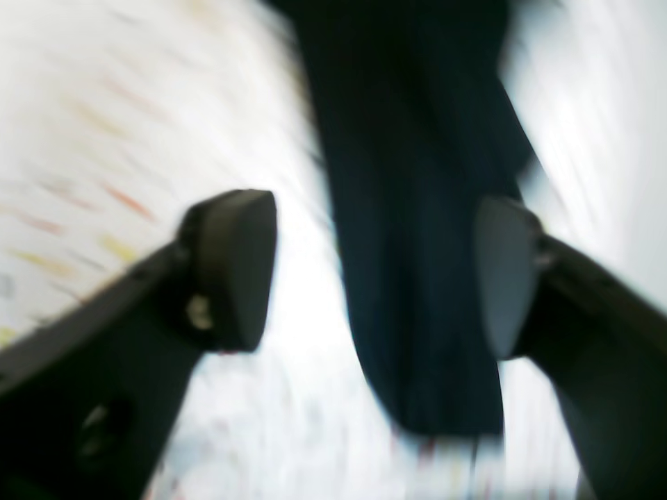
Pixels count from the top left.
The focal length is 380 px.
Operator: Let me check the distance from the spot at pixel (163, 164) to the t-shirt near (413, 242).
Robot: 155 millimeters.
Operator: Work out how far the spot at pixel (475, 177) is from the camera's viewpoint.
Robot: 223 millimeters.
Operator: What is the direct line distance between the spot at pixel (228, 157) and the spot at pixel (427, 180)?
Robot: 122 millimeters.
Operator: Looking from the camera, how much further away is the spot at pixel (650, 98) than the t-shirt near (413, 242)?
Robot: 46 millimeters.
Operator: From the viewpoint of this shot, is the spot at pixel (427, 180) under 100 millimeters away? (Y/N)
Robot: N.
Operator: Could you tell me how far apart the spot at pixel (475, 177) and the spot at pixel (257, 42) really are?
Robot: 152 millimeters.
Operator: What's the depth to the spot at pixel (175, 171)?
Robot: 237 millimeters.
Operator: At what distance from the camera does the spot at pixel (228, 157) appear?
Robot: 240 millimeters.
